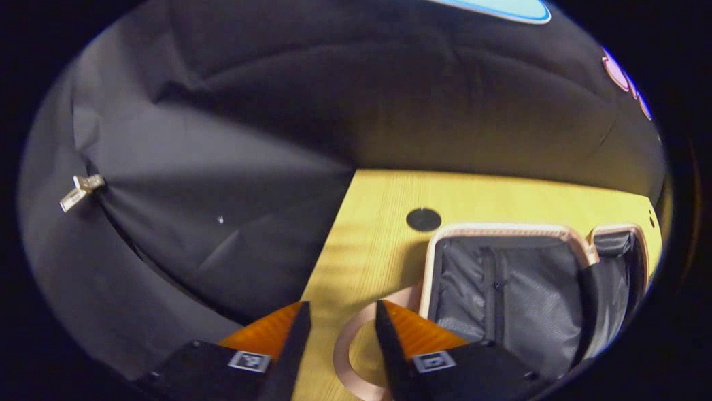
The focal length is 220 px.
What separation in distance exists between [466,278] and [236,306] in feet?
1.22

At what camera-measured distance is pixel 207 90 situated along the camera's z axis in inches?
8.80

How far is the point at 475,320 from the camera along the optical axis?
0.490 feet

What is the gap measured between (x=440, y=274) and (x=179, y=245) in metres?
0.45

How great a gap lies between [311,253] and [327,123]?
0.771 feet

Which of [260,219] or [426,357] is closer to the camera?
[426,357]

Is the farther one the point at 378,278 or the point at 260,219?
the point at 260,219

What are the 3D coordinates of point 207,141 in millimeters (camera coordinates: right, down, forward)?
(-227, -106, 273)

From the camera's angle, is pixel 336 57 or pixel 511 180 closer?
pixel 336 57

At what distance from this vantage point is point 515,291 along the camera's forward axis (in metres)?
0.16

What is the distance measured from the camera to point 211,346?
56mm

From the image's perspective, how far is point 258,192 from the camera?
1.191 ft

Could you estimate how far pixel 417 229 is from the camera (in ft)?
1.00

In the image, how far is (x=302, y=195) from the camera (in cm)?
40.8

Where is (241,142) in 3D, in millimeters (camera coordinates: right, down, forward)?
(-176, -103, 300)

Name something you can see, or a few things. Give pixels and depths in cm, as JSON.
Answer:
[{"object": "open suitcase", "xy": [521, 290], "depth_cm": 15.5}]

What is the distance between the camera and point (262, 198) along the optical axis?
1.226 feet

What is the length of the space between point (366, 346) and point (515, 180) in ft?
1.38
